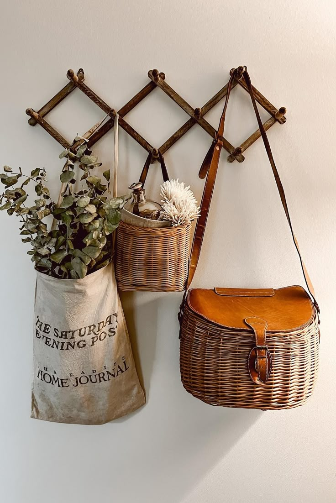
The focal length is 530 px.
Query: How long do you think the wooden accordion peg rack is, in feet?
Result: 2ft
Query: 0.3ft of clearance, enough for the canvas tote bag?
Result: no
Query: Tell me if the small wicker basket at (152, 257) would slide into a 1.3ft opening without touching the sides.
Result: yes
